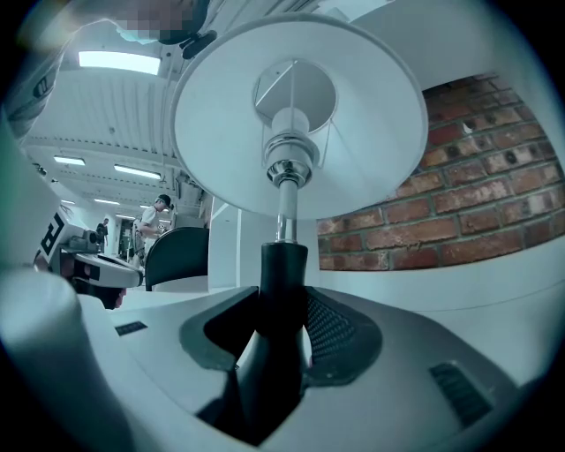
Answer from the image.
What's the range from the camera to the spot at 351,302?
roughly 2.5 inches
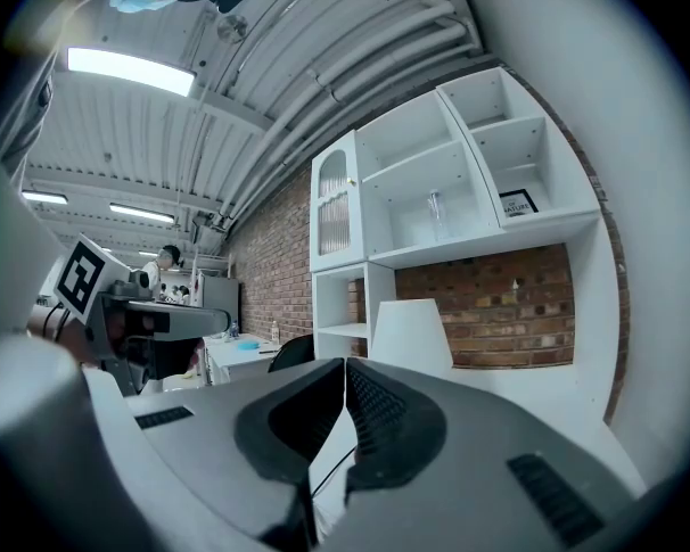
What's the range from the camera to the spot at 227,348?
roughly 48.3 inches
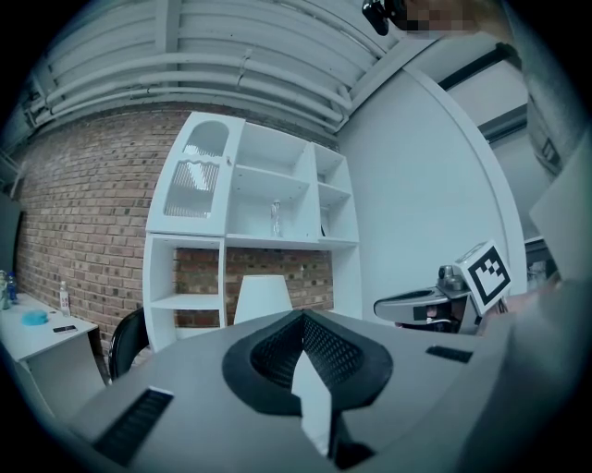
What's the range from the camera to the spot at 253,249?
roughly 31.8 inches
